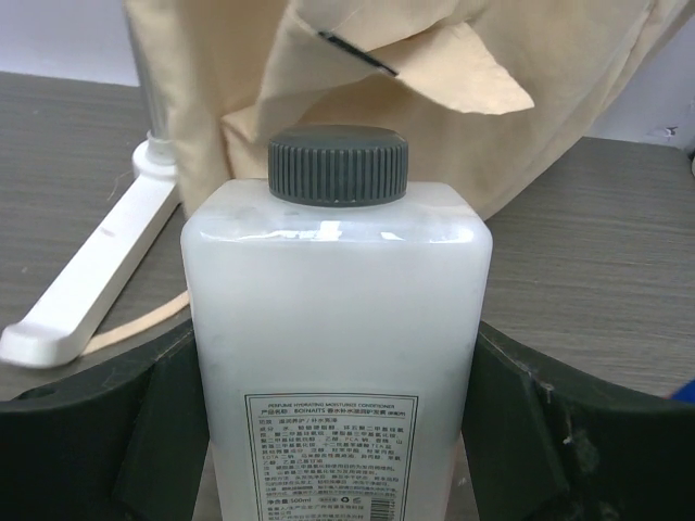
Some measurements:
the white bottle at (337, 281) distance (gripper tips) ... 2.4 inches
